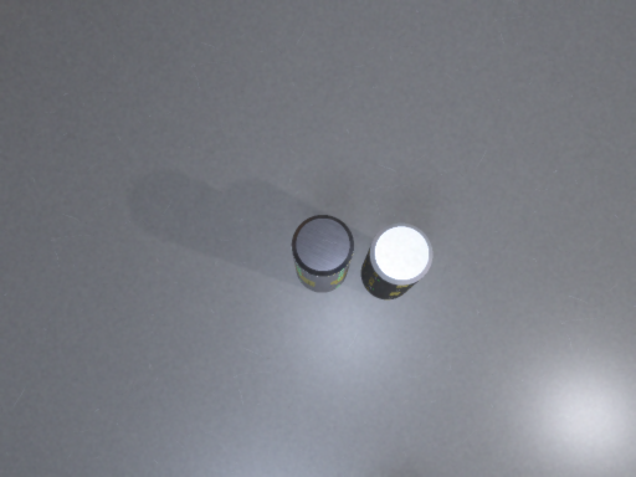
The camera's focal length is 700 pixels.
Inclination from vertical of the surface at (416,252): 90 deg
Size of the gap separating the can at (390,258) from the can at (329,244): 1.3 cm
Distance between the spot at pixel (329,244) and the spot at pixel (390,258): 5.2 cm
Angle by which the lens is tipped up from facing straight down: 11 deg
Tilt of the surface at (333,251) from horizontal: 0 deg
